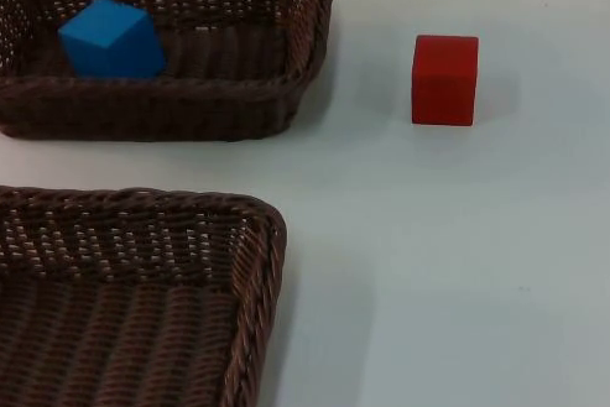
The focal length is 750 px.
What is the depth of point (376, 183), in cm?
55.8
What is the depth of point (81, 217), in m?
0.467
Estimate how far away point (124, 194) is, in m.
0.465
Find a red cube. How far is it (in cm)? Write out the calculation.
Pixel: (444, 77)
Edges: (442, 125), (446, 36)
Size in pixels = √((446 - 442)² + (125 - 36)²) = 89 px
Physical size ≈ 6.7 cm
Depth = focal length · physical size / size in pixels = 750 · 6.7 / 89 = 56.5 cm
